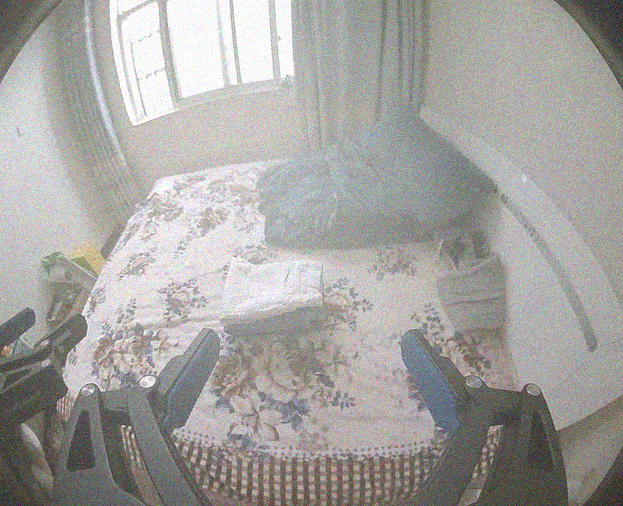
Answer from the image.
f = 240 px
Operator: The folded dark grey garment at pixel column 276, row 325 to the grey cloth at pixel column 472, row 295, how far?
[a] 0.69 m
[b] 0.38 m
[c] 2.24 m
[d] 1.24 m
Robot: a
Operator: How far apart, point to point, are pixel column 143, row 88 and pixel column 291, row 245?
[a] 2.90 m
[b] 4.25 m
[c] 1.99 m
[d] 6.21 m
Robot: c
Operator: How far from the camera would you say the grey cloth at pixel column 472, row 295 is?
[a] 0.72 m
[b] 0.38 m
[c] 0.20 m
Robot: a
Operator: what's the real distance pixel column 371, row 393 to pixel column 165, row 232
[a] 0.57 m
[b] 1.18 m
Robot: b
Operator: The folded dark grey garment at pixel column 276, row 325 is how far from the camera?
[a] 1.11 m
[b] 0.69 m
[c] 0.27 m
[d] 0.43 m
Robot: b
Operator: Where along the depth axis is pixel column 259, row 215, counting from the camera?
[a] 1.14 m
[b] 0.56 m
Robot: a
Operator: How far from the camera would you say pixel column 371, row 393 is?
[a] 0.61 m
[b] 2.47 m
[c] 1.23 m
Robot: a
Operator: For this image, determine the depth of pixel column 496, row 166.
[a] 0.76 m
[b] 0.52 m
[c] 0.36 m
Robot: a
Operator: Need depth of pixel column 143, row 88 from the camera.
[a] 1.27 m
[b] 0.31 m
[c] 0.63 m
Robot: a
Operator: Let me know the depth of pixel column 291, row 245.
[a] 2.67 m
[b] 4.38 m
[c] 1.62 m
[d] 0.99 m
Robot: d
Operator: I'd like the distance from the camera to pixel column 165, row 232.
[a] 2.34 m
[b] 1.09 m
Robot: b
